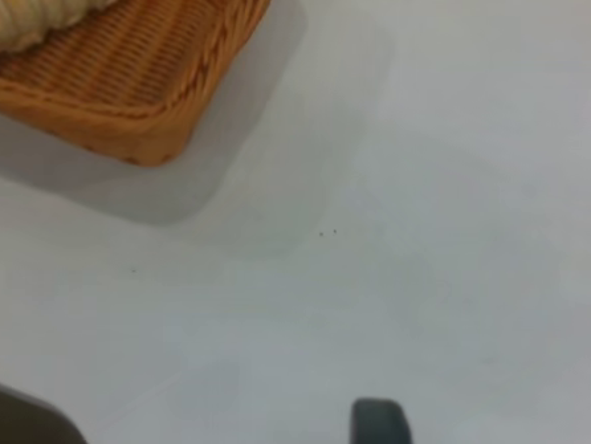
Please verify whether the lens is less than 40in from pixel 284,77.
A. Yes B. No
A. Yes
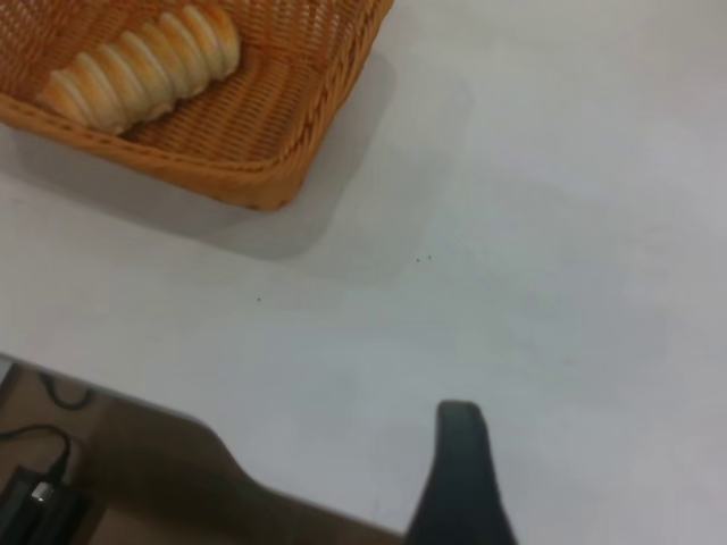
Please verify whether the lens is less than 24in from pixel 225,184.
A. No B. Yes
B. Yes
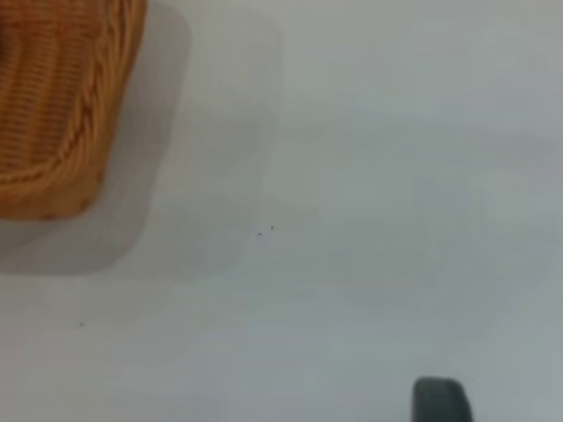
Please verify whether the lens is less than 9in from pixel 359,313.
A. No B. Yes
A. No
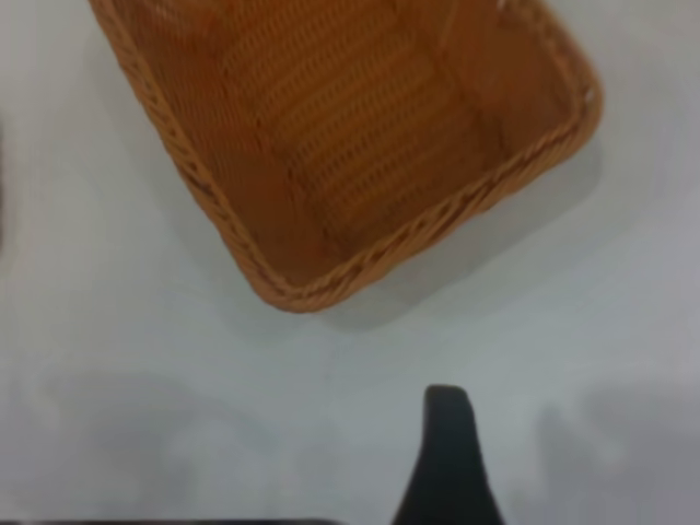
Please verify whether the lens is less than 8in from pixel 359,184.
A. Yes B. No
B. No
